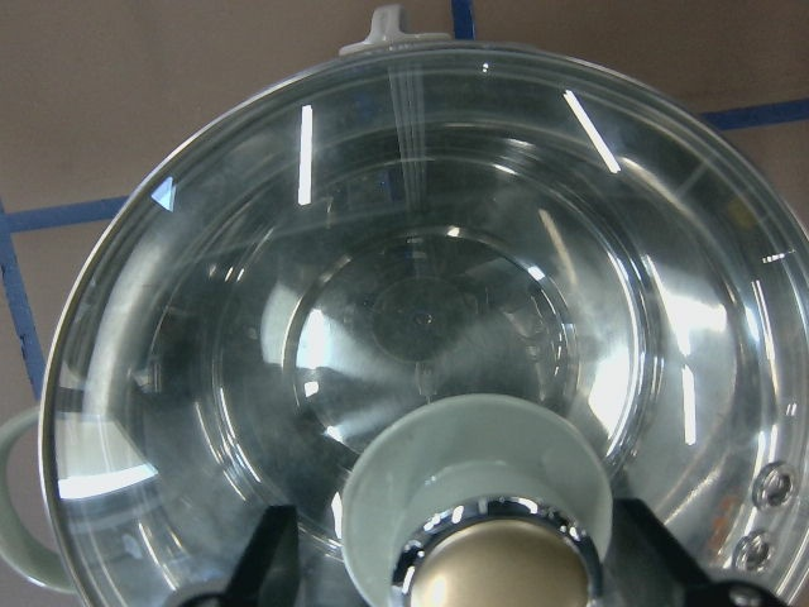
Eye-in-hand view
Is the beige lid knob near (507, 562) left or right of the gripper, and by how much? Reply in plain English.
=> Lining my fingers up with the beige lid knob near (507, 562) takes a sideways move of 8 millimeters to the right.
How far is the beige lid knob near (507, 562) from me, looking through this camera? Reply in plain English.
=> In camera coordinates, the beige lid knob near (507, 562) has a depth of 117 millimeters.
